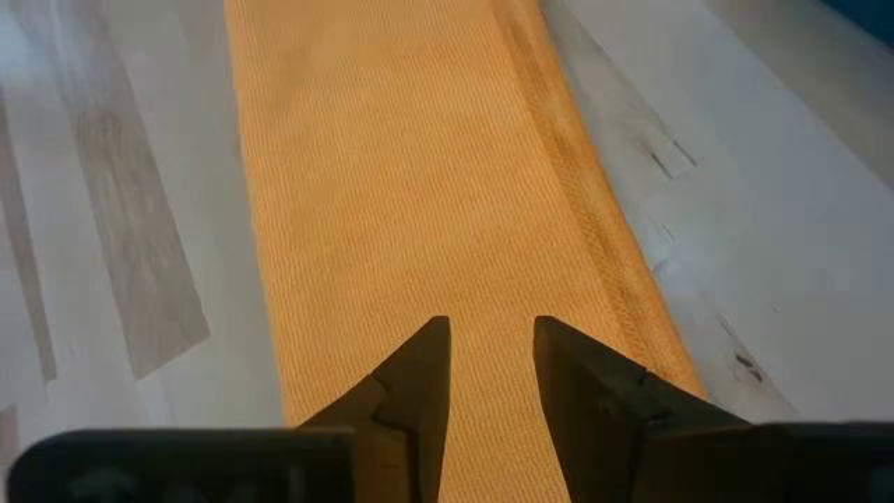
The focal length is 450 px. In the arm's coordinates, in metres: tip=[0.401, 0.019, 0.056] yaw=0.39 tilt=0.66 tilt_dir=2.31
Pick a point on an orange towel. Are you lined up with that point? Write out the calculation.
Orange towel: pixel (436, 210)
Spot straight below the gripper: (523, 345)
Offset right in the image ~ -0.035 m
Offset up in the image ~ 0.058 m
Image right, in the arm's axes = (cos(yaw), sin(yaw)) = (cos(0.39), sin(0.39)) = (0.925, 0.380)
Image up, in the arm's axes = (-sin(yaw), cos(yaw)) = (-0.380, 0.925)
Move = offset right * image right + offset up * image up = -0.035 * (0.925, 0.380) + 0.058 * (-0.380, 0.925) = (-0.054, 0.040) m
Goal = tip + move = (0.401, 0.019) + (-0.054, 0.040) = (0.347, 0.059) m
Length of the move = sqrt((-0.054)**2 + 0.040**2) = 0.067 m
Lined up (within 0.02 m)? 0.067 >= 0.02, so no
